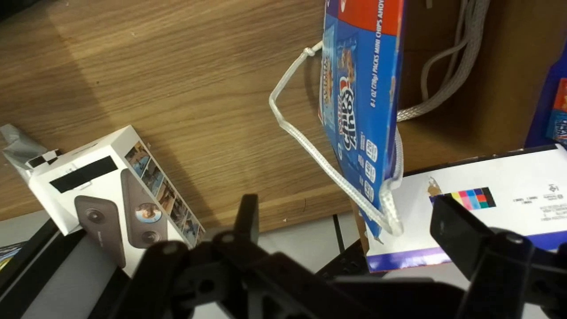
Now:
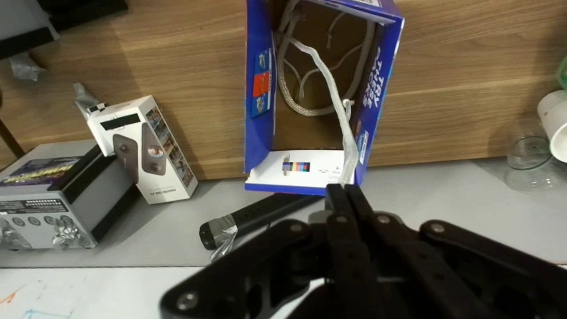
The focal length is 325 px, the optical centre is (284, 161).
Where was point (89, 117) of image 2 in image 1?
[30, 176]
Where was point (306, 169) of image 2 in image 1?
[487, 202]
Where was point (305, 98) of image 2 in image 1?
hidden
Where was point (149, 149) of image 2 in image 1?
[137, 212]
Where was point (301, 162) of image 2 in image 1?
[468, 190]
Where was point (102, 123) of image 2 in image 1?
[53, 182]
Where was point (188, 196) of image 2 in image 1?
hidden
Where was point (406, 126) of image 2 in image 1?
hidden
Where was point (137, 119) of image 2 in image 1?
[112, 166]
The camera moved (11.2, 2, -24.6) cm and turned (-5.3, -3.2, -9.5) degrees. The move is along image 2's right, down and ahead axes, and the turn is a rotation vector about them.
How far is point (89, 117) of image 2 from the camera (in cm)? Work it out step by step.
Match in image 1: (30, 176)
Lens distortion: small
Corrected for the turn = (30, 176) rotated by (5.3, 3.2, 9.5) degrees = (60, 107)
Disparity in x = 60 − 89 = -29 px
Pixels from centre = 60 − 284 = -224 px
Depth = (focal length × move right − pixels from centre × move ahead) / disparity = (325 × 11.2 − (-224) × (-24.6)) / (-29) = (3640 − 5510.4) / (-29) = -1870.4 / (-29) = 64.5 cm
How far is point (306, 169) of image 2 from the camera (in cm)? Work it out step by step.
Match in image 1: (487, 202)
Lens distortion: small
Corrected for the turn = (487, 202) rotated by (5.3, 3.2, 9.5) degrees = (503, 208)
Disparity in x = 503 − 306 = 197 px
Pixels from centre = 503 − 284 = 219 px
Depth = (focal length × move right − pixels from centre × move ahead) / disparity = (325 × 11.2 − 219 × (-24.6)) / 197 = (3640 − (-5387.4)) / 197 = 9027.4 / 197 = 45.8 cm
